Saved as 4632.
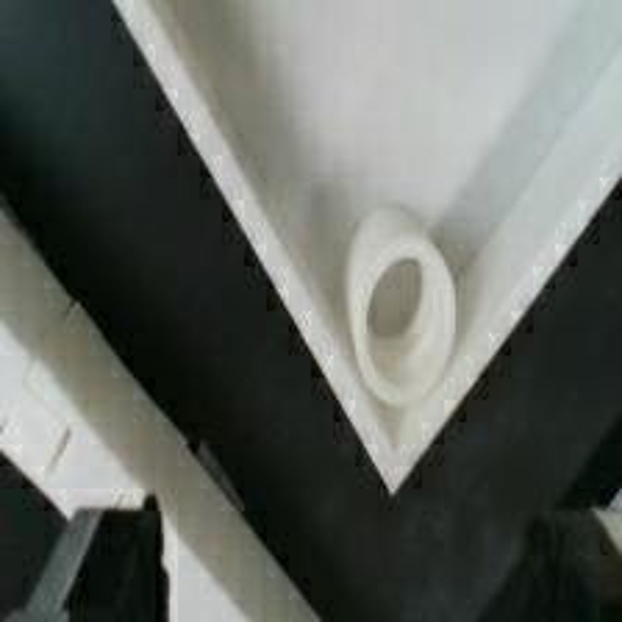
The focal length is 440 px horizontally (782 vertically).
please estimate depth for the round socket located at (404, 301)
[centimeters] 15.9 centimetres
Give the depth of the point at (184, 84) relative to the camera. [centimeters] 11.8 centimetres
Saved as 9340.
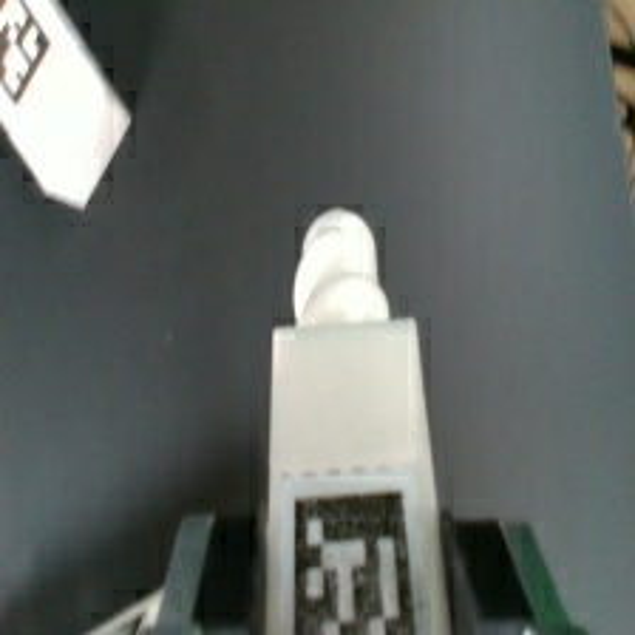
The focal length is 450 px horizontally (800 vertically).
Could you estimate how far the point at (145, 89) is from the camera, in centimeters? 19.5 centimetres
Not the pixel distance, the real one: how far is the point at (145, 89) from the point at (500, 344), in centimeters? 17.2 centimetres
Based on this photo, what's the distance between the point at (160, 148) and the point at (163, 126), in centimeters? 0.6 centimetres
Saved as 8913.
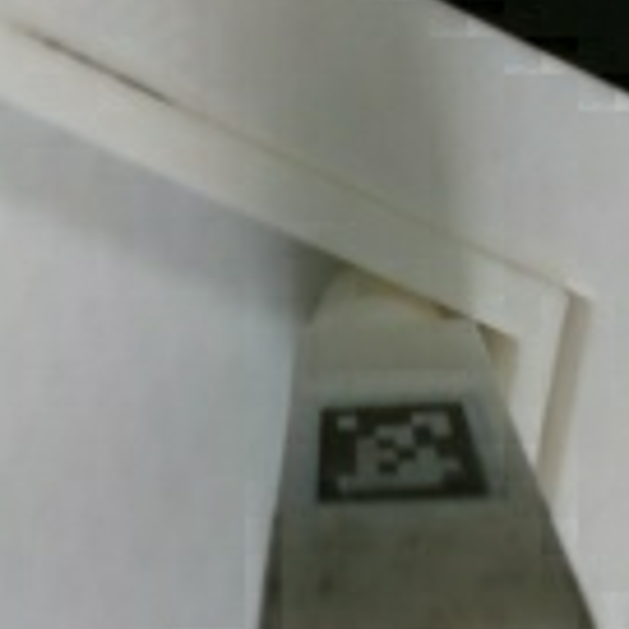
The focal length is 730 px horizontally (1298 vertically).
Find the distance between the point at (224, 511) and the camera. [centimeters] 15.8 centimetres
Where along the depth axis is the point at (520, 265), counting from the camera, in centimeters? 12.8 centimetres
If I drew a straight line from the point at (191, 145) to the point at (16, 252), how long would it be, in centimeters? 4.6 centimetres
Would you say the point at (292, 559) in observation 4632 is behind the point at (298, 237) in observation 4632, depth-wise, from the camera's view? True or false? true
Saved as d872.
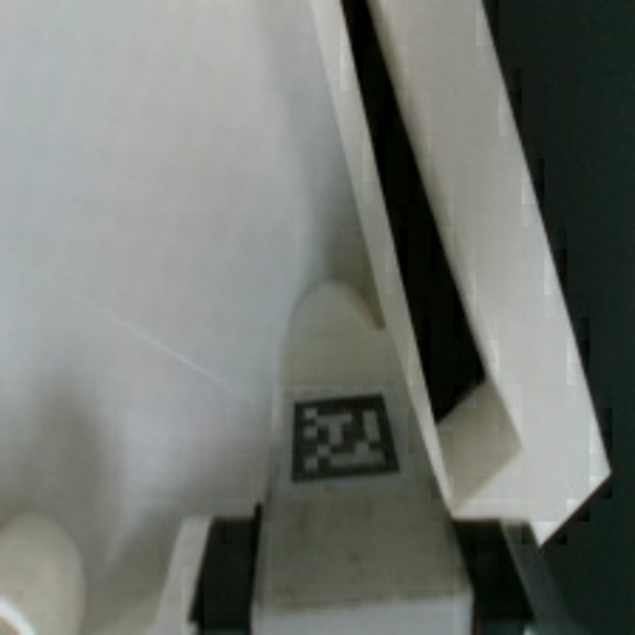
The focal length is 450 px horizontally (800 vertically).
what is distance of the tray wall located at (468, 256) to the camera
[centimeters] 11.7 centimetres
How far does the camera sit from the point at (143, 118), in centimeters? 13.5 centimetres
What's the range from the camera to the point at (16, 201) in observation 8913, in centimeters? 15.0 centimetres
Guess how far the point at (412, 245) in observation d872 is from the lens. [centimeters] 14.1 centimetres
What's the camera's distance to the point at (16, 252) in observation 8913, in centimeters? 15.2 centimetres
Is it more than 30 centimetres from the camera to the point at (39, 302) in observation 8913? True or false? false
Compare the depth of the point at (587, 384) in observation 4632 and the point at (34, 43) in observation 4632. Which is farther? the point at (587, 384) in observation 4632
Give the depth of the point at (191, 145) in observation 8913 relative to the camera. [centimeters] 12.9 centimetres
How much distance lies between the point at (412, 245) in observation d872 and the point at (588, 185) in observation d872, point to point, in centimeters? 5.6 centimetres
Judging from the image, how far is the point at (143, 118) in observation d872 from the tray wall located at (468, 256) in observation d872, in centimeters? 9.7 centimetres
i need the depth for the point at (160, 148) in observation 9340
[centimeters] 19.5 centimetres
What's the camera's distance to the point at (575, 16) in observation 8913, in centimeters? 14.4 centimetres
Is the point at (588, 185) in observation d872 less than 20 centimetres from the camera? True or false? true
